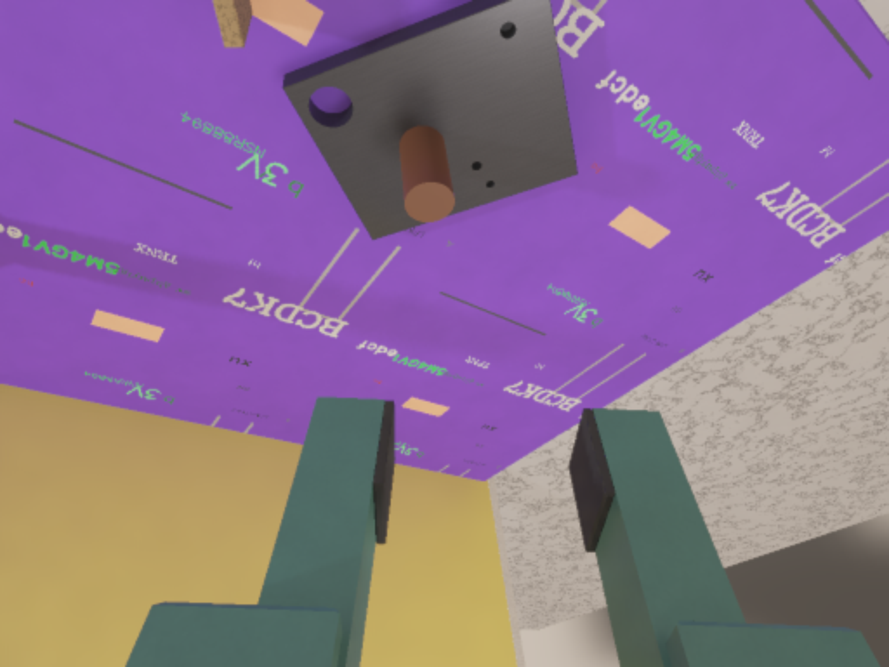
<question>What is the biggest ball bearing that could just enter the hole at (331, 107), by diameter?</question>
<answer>roughly 0.030 m</answer>
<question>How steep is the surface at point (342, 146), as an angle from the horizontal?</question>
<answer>roughly 0°</answer>
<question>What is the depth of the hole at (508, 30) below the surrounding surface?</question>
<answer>roughly 0.011 m</answer>
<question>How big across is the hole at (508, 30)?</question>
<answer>roughly 0.010 m</answer>
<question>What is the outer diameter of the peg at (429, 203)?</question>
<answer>roughly 0.033 m</answer>
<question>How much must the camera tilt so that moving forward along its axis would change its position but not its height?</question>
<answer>roughly 38°</answer>
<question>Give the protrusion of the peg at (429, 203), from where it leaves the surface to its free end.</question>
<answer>roughly 0.064 m</answer>
